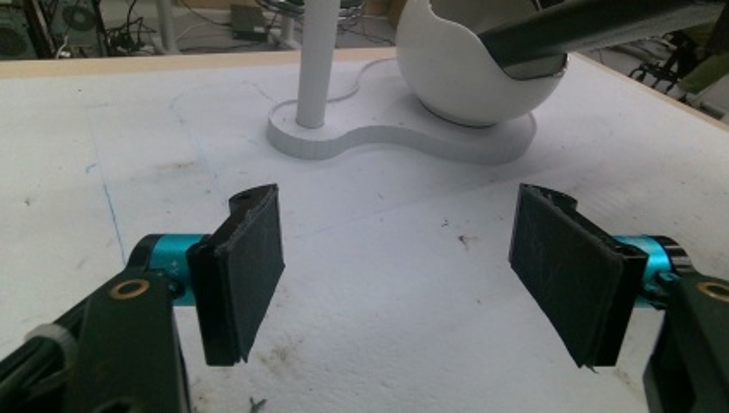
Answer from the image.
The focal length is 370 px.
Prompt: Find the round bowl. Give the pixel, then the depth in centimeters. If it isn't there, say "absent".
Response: (465, 69), 25.6 centimeters

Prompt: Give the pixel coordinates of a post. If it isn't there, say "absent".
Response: (318, 59)

